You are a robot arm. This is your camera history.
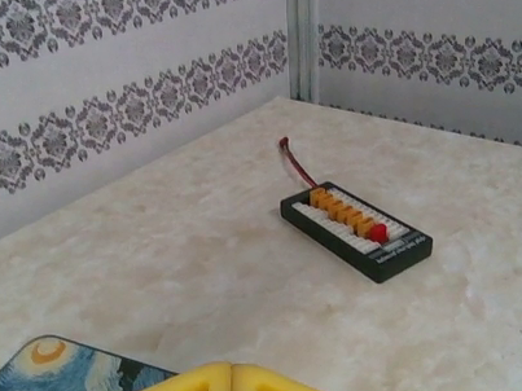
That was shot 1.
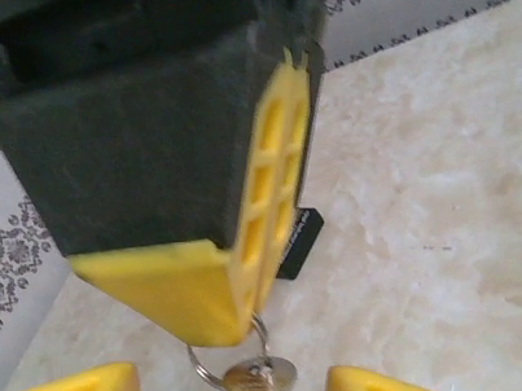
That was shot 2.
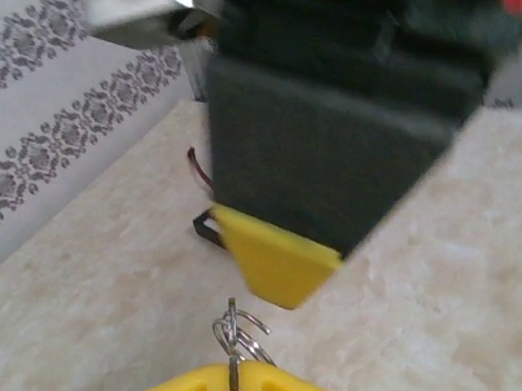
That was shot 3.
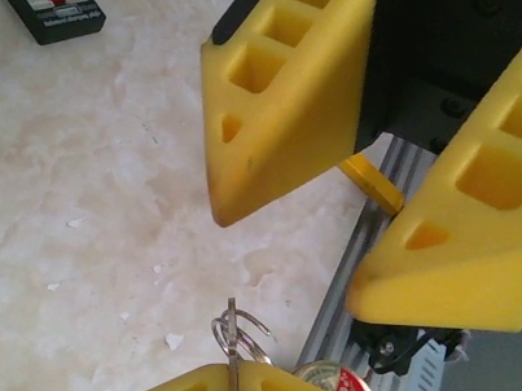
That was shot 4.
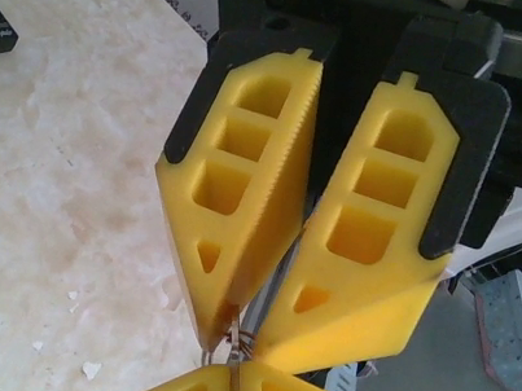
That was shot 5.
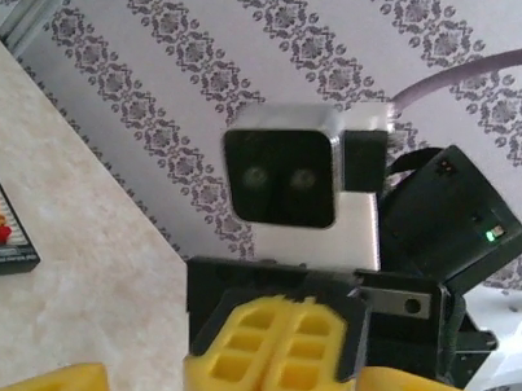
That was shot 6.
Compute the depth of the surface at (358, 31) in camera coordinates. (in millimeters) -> 722
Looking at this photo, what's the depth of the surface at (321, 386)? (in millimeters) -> 144
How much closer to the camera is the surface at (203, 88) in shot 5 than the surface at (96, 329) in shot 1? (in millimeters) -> 294
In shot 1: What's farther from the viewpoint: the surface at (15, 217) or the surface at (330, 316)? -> surface at (15, 217)
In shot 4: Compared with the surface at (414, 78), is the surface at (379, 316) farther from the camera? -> Nope
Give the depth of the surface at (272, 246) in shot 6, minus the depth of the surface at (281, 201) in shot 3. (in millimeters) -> 101
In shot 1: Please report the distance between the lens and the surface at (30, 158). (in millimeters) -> 560
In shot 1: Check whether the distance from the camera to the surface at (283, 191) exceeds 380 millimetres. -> Yep
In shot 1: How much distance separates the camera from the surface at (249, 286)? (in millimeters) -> 447
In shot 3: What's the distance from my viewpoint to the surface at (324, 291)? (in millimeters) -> 454
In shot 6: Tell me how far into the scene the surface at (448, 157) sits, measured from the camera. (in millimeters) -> 262
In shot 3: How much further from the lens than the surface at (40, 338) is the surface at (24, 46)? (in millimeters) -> 135
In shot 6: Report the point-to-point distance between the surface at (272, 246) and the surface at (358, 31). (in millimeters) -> 578
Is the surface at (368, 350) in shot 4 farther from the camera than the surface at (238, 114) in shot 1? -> Nope
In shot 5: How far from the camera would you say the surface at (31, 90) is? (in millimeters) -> 443
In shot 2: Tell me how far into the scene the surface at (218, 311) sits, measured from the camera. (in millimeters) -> 103
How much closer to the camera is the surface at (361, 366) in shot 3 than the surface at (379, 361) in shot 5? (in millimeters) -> 222
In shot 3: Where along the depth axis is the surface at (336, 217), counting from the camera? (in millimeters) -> 113
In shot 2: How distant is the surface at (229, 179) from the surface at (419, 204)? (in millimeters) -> 361
